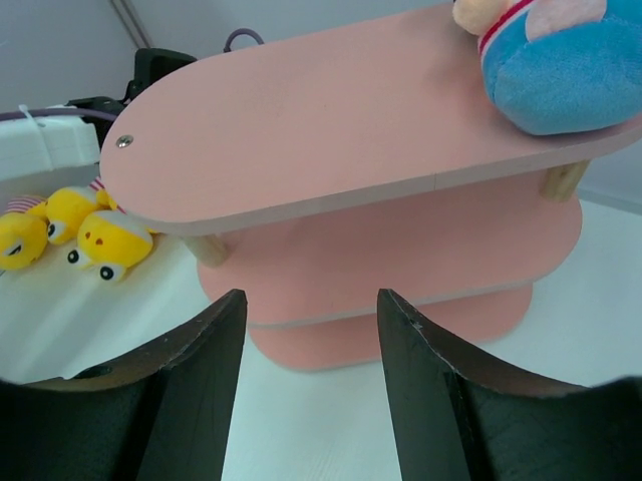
From the fingertips, the distance to the top board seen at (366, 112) comes to 157 millimeters.
Only counting the approach direction, the blue fabric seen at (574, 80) is forward of the fingertip plane by 93 millimeters.
Measured sideways from the fingers, the position of the blue fabric is 121 millimeters right.
